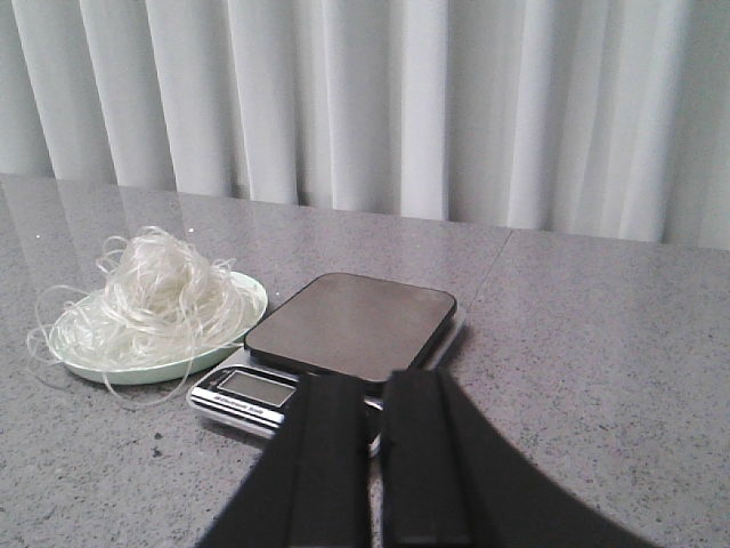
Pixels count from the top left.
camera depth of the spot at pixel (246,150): 34 inches.
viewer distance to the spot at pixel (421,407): 4 inches.
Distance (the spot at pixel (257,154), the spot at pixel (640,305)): 23 inches.
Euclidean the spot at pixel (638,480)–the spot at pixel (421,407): 12 inches.
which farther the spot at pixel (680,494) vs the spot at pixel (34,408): The spot at pixel (34,408).
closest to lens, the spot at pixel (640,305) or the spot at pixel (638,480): The spot at pixel (638,480).
